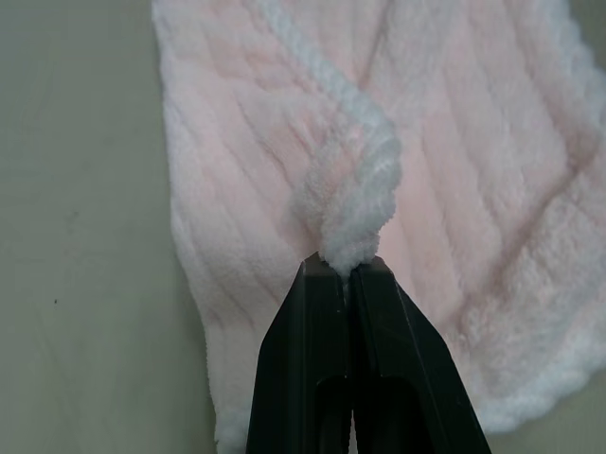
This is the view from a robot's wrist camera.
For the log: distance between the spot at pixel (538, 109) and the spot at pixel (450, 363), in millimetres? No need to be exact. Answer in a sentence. The spot at pixel (538, 109) and the spot at pixel (450, 363) sit about 90 mm from each other.
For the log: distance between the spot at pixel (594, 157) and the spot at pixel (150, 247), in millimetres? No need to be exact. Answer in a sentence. The spot at pixel (594, 157) and the spot at pixel (150, 247) sit about 159 mm from each other.
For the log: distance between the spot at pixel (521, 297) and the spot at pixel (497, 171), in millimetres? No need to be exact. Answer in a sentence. The spot at pixel (521, 297) and the spot at pixel (497, 171) sit about 38 mm from each other.
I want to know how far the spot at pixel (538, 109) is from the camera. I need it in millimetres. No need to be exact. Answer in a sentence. The distance from the camera to the spot at pixel (538, 109) is 112 mm.
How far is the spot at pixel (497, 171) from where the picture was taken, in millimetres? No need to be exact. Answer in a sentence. The range from the camera to the spot at pixel (497, 171) is 110 mm.
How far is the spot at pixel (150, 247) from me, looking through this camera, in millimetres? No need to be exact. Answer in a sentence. Along the camera's viewing axis, the spot at pixel (150, 247) is 161 mm out.
